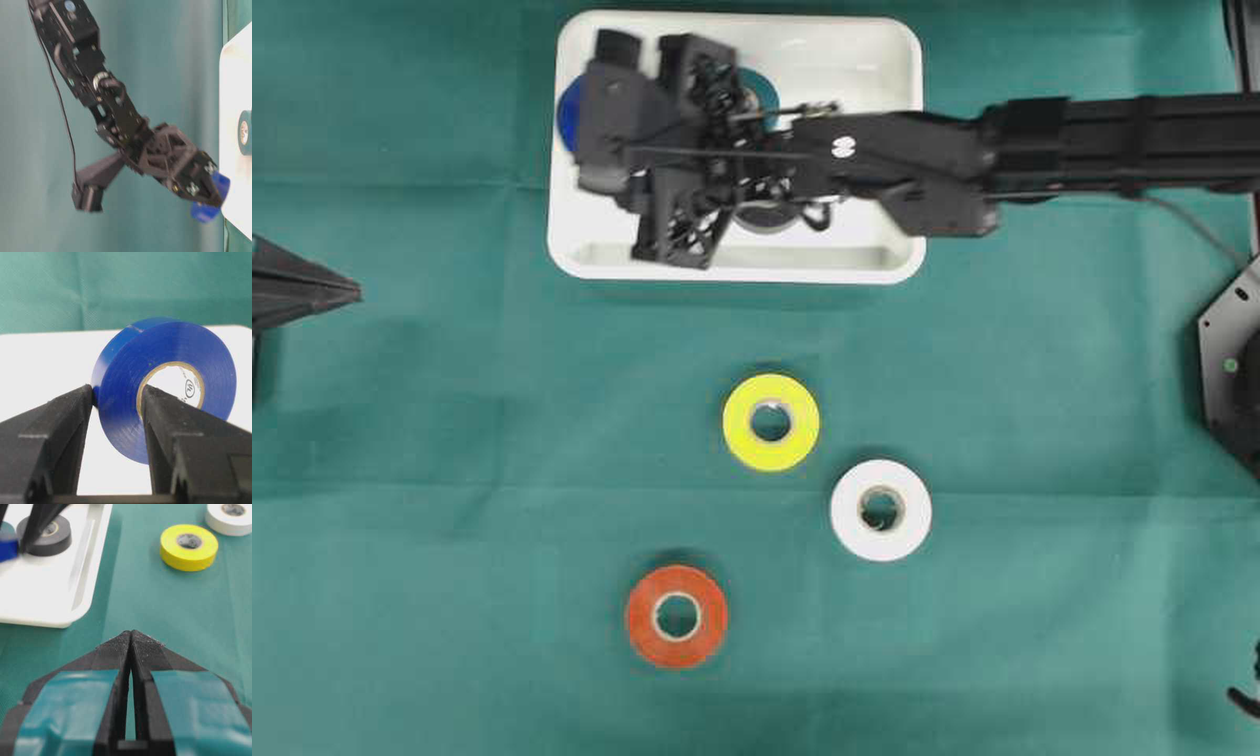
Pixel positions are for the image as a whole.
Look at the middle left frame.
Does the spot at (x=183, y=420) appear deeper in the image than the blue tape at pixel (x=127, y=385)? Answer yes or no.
No

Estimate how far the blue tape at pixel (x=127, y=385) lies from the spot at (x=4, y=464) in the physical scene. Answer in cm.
7.2 cm

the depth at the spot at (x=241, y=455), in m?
0.080 m

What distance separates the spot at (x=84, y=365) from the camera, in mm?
225 mm

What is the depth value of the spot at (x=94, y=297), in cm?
26.5 cm

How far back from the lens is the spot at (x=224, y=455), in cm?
8.0 cm

